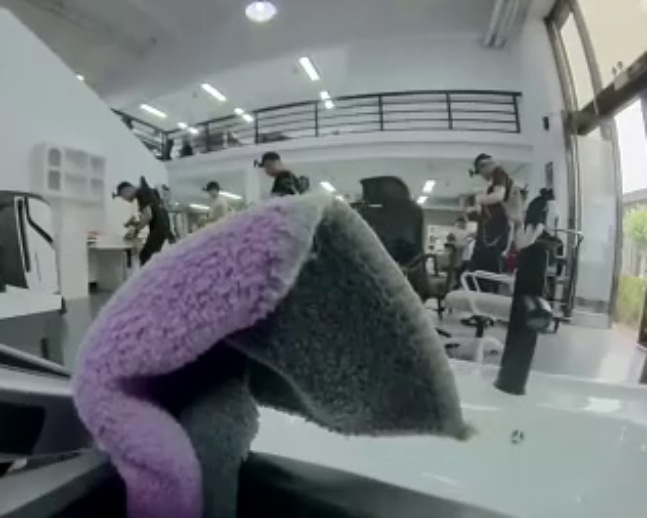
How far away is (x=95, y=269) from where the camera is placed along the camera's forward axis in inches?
126.74

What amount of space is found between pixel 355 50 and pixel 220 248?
21.615 ft

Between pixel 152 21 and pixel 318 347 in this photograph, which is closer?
pixel 318 347

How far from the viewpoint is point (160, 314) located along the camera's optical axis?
0.185ft

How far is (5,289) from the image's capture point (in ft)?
2.103

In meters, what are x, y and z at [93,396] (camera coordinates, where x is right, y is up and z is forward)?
(-0.051, -0.032, 0.053)

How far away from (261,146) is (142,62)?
270.4 centimetres

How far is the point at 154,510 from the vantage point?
0.180ft

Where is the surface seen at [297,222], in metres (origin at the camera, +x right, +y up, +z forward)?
(-0.005, 0.008, 0.066)

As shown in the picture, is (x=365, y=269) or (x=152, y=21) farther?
(x=152, y=21)

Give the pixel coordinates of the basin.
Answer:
[602,488]

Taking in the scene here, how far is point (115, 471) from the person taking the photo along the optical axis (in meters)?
0.057

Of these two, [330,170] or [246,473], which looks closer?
[246,473]

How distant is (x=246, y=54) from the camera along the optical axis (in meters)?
5.312

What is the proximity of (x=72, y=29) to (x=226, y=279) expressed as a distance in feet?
19.505

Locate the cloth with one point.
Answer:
(244, 332)

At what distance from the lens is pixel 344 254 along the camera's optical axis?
74 millimetres

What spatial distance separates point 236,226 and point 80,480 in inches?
2.95

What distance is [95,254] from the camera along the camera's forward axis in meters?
3.189
